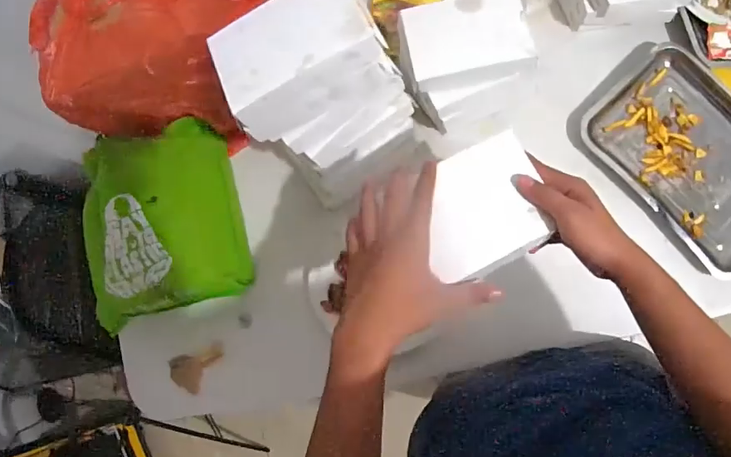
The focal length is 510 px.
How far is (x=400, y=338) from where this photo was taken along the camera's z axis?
45.0cm

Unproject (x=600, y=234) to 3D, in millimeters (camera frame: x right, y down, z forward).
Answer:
(226, 1, 457)

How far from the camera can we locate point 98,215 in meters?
0.75

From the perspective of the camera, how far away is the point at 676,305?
402mm

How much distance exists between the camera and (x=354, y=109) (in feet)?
2.11

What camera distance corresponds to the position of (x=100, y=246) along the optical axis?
74.4cm

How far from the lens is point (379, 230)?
0.50 metres

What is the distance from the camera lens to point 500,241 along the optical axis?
489 millimetres

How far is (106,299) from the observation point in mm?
745

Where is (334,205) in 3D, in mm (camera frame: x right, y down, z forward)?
(-49, -37, 808)

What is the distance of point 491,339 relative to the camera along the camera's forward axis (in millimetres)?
709
